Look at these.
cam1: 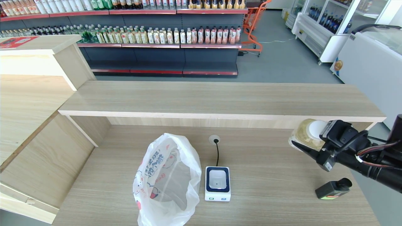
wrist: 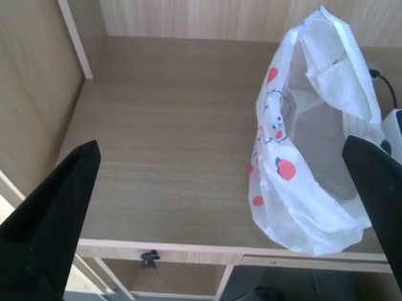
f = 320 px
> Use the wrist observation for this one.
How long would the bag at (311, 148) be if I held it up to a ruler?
0.334 metres.
